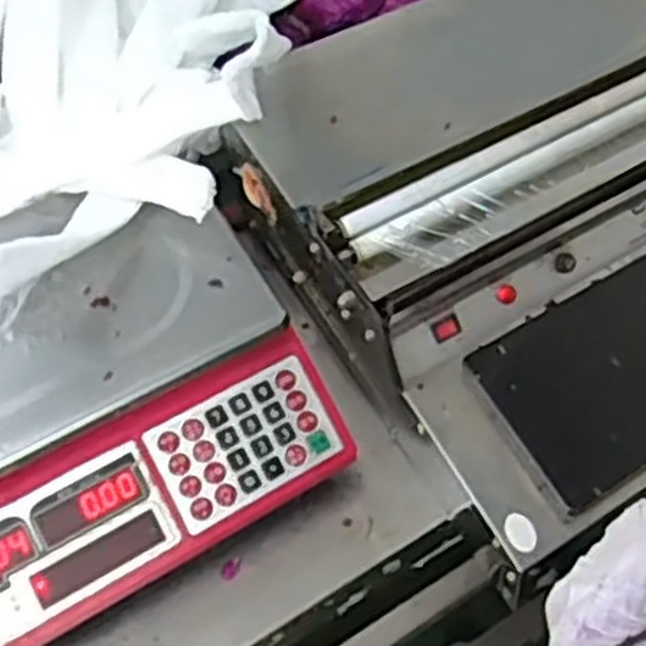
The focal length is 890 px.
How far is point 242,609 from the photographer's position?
641 mm

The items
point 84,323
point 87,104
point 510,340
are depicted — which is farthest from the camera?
point 87,104

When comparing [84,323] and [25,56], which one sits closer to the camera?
[84,323]

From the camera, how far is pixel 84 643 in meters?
0.641

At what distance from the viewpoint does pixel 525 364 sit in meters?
0.591

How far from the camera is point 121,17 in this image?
2.647ft

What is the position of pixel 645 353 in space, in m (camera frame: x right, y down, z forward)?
(0.220, 0.021, 0.588)

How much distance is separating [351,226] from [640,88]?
0.251 metres

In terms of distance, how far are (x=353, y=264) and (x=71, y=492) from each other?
0.240m

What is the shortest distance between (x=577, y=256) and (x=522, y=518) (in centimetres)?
19.0

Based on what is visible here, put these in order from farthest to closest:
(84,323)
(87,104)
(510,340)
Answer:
1. (87,104)
2. (84,323)
3. (510,340)

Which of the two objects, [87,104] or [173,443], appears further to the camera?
[87,104]

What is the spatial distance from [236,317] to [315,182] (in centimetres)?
11.3

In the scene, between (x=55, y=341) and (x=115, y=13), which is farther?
(x=115, y=13)

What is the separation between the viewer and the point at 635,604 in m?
0.333

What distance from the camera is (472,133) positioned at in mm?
637

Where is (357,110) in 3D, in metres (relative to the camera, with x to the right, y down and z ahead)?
(0.027, -0.164, 0.671)

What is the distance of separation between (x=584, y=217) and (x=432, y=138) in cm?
12.9

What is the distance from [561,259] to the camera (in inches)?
24.42

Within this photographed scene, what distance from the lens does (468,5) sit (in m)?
0.711

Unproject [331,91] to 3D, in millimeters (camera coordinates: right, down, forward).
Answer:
(7, -179, 676)

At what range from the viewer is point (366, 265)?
617mm

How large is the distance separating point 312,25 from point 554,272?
0.391 m
